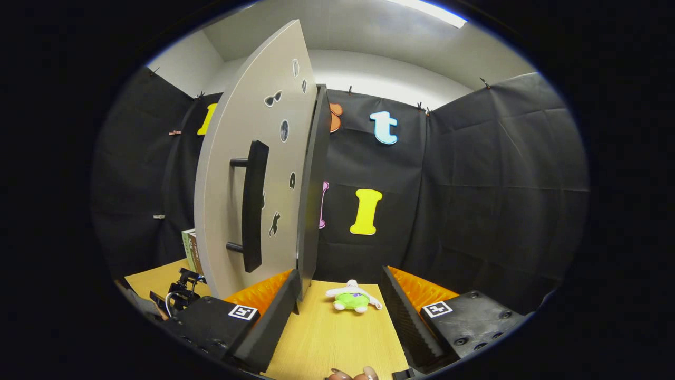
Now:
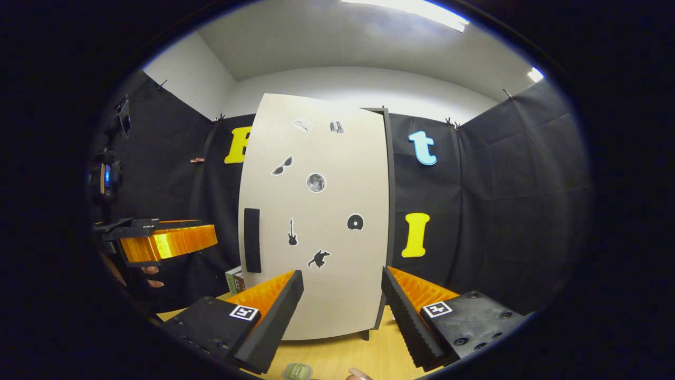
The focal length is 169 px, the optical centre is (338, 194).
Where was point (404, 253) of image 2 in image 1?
[352, 229]
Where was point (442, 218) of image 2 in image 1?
[397, 199]
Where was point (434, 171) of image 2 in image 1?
[393, 151]
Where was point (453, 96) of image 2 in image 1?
[434, 84]
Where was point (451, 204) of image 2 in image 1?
[408, 186]
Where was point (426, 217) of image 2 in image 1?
[378, 195]
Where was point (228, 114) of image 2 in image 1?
[208, 92]
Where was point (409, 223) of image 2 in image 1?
[359, 199]
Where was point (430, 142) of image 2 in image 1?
[393, 123]
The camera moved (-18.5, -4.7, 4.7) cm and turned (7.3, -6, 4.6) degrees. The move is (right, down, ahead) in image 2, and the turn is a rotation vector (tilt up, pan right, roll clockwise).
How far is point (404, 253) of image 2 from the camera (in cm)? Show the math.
Same point in image 1: (352, 229)
Lens distortion: too large to triangulate
Depth: about 92.6 cm
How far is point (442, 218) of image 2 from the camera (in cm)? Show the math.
Same point in image 1: (397, 199)
Lens distortion: too large to triangulate
Depth: about 94.0 cm
